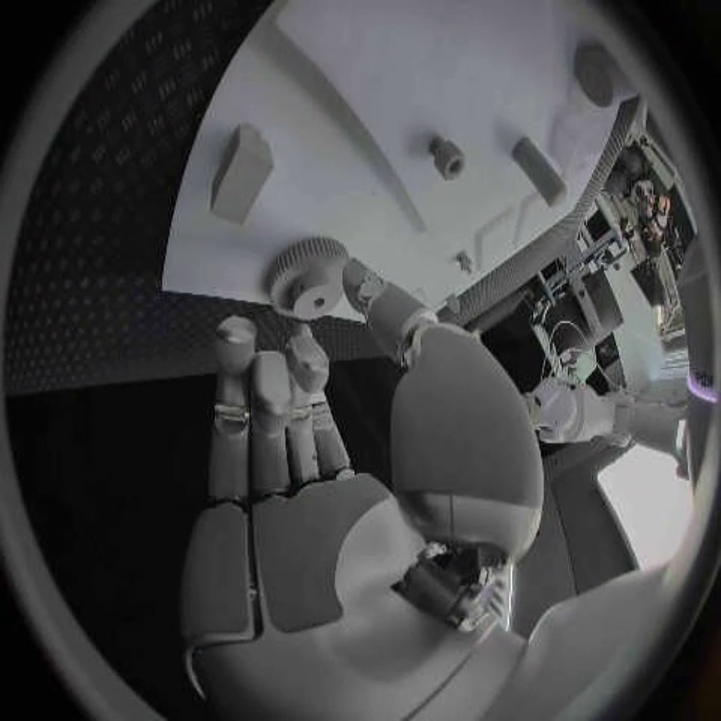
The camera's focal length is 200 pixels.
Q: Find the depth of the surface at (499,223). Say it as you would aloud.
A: Sixteen centimetres.
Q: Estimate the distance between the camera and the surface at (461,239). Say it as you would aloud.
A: Eighteen centimetres.
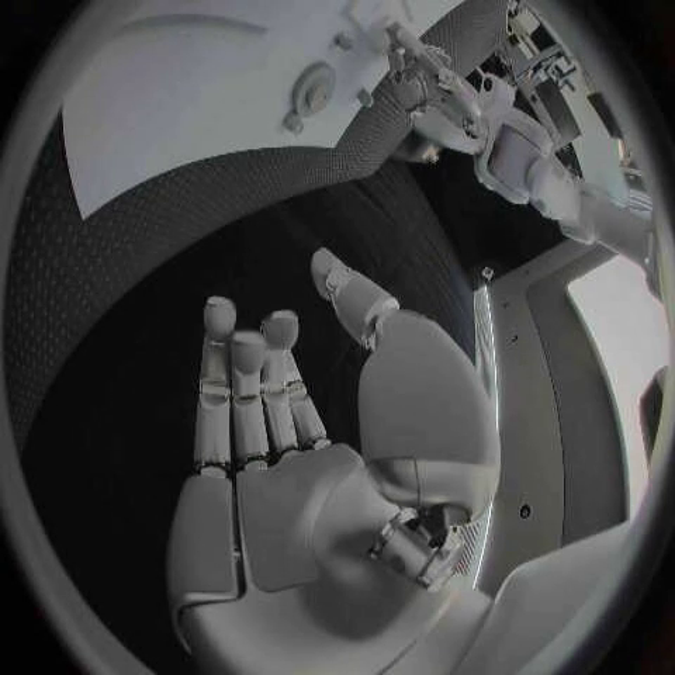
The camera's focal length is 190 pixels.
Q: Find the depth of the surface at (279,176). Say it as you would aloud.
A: Twenty-seven centimetres.
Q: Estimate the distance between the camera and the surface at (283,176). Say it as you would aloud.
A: Twenty-eight centimetres.
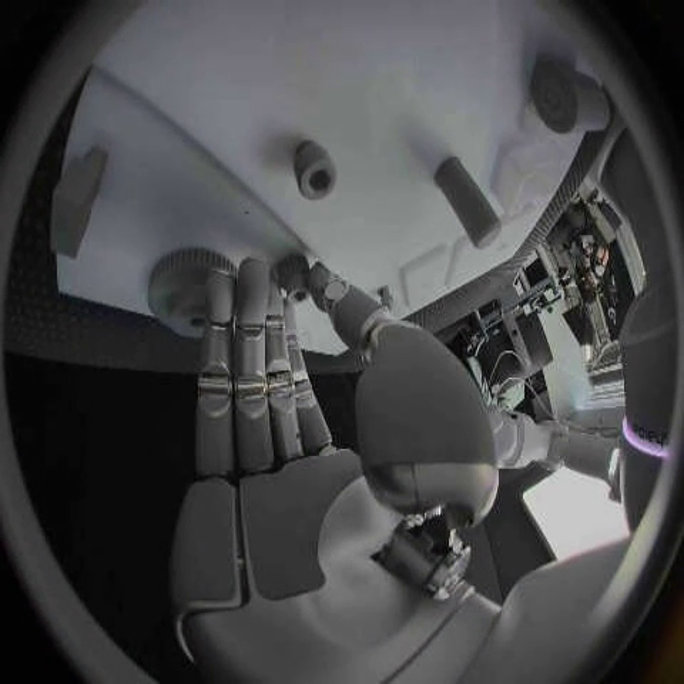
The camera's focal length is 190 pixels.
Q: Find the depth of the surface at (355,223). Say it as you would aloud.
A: Ten centimetres.
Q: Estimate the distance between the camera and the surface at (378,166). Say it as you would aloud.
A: Seven centimetres.
